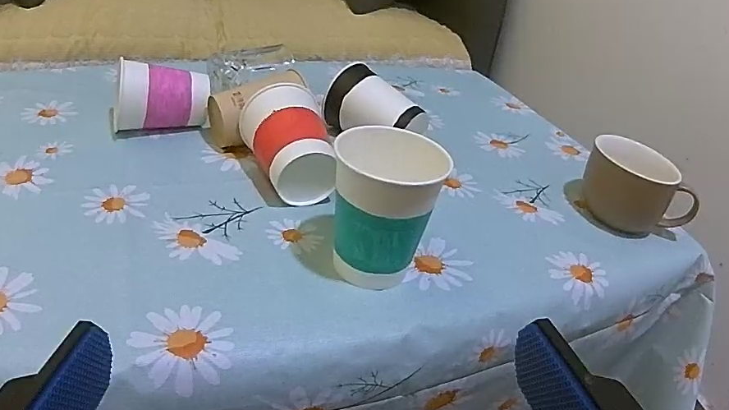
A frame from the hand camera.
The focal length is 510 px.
How does the green-sleeved paper cup @ 388,171 compare with the brown cup @ 224,108 in distance from the camera? Answer closer or farther. Closer
Using the green-sleeved paper cup @ 388,171 as the anchor, which vertical direction in the image is the brown cup @ 224,108? Answer up or down. Up
In this photo, would you say the brown cup @ 224,108 is down or up from the beige mug @ 630,181? Up
quick one: does the beige mug @ 630,181 move right or left to get to the green-sleeved paper cup @ 388,171? Left
Quick check: is the green-sleeved paper cup @ 388,171 less than 0.1 metres wide? Yes or no? Yes
Horizontally in the image, is the green-sleeved paper cup @ 388,171 on the left or the right of the brown cup @ 224,108? Right
